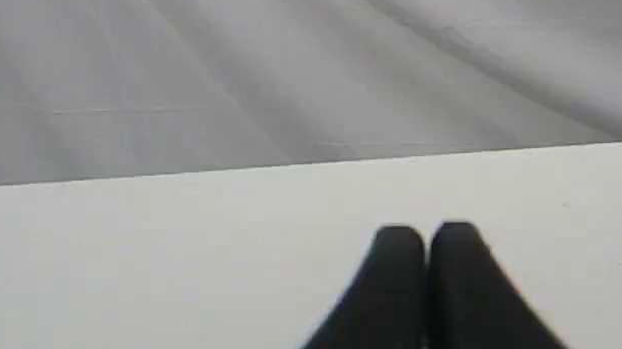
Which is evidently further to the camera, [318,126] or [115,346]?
[318,126]

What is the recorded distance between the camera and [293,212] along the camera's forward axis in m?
0.665

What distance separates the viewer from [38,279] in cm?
63.4

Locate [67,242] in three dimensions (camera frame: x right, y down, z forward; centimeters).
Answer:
(-17.0, 4.6, 67.8)

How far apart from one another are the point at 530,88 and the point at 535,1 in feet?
0.412

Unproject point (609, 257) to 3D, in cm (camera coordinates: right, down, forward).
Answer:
(18.0, 5.1, 54.5)

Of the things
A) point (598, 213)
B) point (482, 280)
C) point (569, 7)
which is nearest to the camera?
point (482, 280)

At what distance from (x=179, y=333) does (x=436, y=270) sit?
0.461 metres

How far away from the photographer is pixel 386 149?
50.45 inches

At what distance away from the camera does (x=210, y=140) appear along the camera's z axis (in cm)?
128.0

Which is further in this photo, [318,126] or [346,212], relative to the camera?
[318,126]

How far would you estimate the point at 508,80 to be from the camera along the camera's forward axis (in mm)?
1208

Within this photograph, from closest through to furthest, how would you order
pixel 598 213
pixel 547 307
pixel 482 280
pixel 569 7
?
pixel 482 280 → pixel 547 307 → pixel 598 213 → pixel 569 7

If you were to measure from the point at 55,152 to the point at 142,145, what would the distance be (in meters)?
0.117

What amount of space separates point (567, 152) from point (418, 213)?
0.449 ft

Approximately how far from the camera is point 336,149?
4.200 feet

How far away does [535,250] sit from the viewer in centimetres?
56.3

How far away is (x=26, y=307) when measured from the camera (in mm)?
606

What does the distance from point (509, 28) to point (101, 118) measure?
56.3cm

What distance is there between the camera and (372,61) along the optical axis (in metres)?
1.232

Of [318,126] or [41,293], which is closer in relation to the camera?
[41,293]

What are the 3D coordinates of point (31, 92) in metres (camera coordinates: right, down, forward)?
(-0.369, -0.112, 1.262)

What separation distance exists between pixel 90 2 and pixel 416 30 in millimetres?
429
